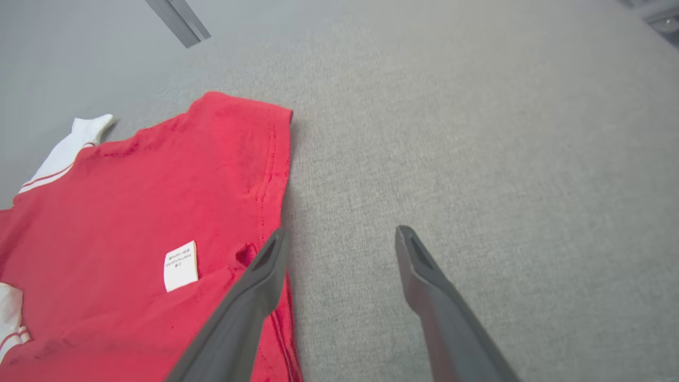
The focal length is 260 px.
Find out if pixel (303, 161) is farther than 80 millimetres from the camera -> Yep
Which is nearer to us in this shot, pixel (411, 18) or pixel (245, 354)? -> pixel (245, 354)
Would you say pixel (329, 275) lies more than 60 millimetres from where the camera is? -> Yep
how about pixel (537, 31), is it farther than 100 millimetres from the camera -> Yep
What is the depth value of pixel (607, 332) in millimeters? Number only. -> 99
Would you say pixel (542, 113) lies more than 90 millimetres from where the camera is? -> Yep
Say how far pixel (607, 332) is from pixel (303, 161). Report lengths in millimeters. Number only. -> 177
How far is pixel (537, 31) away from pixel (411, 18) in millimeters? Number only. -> 95
